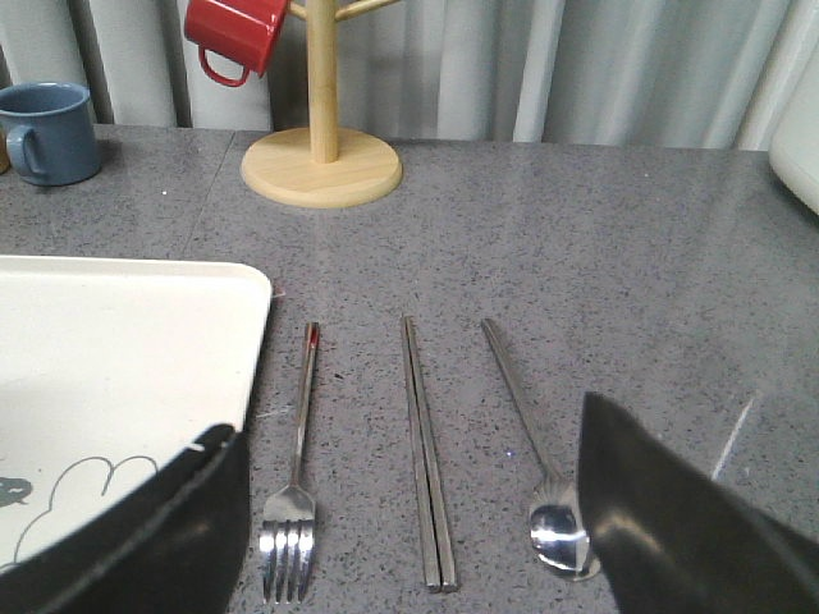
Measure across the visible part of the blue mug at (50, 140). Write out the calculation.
Actual size ≈ 9.2 cm
Endpoints: (40, 82), (58, 186)
Size in the image = √((58 - 40)² + (186 - 82)²) = 106 px
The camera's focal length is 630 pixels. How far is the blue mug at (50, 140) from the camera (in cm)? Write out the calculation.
Distance = focal length × actual size / size in the image = 630 × 9.2 / 106 = 54.7 cm
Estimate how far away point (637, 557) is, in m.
0.093
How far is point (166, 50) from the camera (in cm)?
63.8
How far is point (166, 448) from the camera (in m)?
0.333
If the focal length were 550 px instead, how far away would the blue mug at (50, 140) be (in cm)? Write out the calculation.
Distance = focal length × actual size / size in the image = 550 × 9.2 / 106 = 47.7 cm
